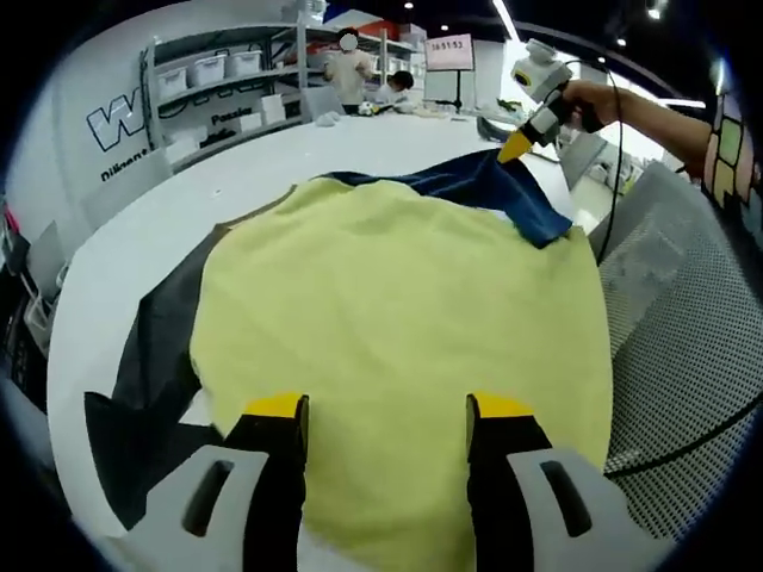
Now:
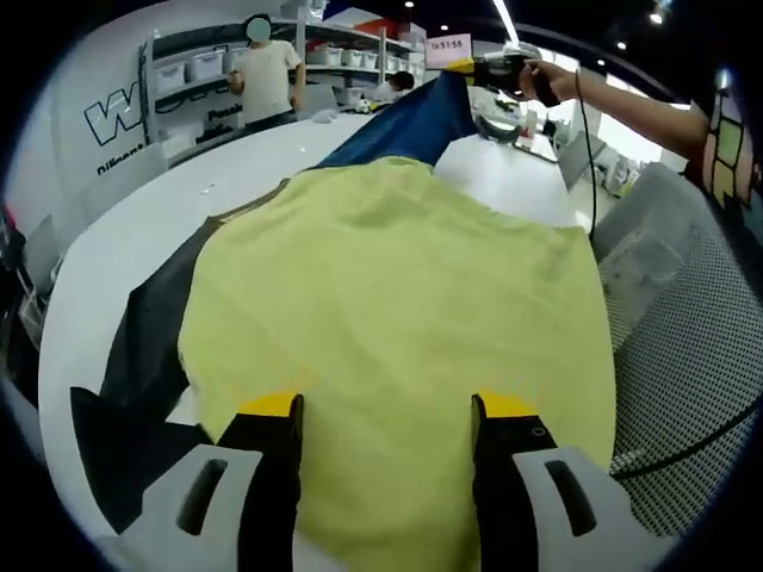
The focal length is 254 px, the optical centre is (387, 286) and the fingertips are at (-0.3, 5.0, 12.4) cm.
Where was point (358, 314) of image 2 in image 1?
[364, 317]
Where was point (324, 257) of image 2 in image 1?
[331, 264]
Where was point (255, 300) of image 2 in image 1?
[266, 306]
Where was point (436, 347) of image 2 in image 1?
[438, 348]
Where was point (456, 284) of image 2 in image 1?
[457, 286]
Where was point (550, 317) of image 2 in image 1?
[551, 318]
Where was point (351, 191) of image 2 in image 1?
[355, 199]
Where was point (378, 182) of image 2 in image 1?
[381, 190]
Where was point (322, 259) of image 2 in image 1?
[329, 265]
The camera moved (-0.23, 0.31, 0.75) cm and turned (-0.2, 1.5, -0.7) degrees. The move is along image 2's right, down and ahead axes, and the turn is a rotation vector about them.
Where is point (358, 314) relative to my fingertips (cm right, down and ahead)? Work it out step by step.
In image 1: (364, 317)
Lens distortion: small
Without the rotation = (364, 317) rotated by (0.2, -1.5, 0.7) degrees = (357, 316)
Parallax in y = 316 - 314 = 2 px, too small to triangulate
Estimated depth ≈ 16.3 cm
Right of the camera = (x - centre x) × depth / focal length = (358 - 387) × 16.3 / 254 = -1.9 cm
Down from the camera = (y - centre y) × depth / focal length = (314 - 286) × 16.3 / 254 = 1.8 cm
From the fingertips = (right, down, depth) - fingertips = (-1.9, 1.8, 16.3) - (-0.3, 5.0, 12.4) = (-1.6, -3.2, 3.9) cm
Between the fingers? no
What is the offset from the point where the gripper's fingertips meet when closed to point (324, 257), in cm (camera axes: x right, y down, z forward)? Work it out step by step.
In image 1: (331, 264)
Lens distortion: small
Without the rotation = (331, 264) rotated by (0.2, -1.5, 0.7) degrees = (324, 262)
Parallax in y = 262 - 257 = 5 px, too small to triangulate
Estimated depth ≈ 20.4 cm
Right of the camera = (x - centre x) × depth / focal length = (324 - 387) × 20.4 / 254 = -5.1 cm
Down from the camera = (y - centre y) × depth / focal length = (257 - 286) × 20.4 / 254 = -2.3 cm
From the fingertips = (right, down, depth) - fingertips = (-5.1, -2.3, 20.4) - (-0.3, 5.0, 12.4) = (-4.8, -7.3, 8.0) cm
Between the fingers? no
